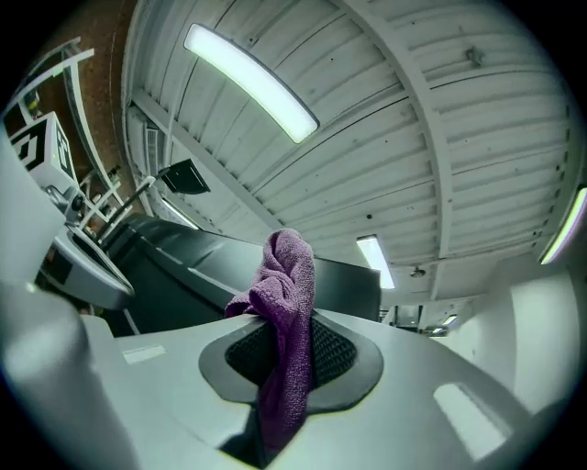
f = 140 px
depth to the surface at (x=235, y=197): 67.1 in.
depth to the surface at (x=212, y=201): 91.6 in.
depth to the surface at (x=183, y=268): 8.4 in.
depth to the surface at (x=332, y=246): 84.2 in.
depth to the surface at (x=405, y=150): 32.1 in.
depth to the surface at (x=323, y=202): 61.2 in.
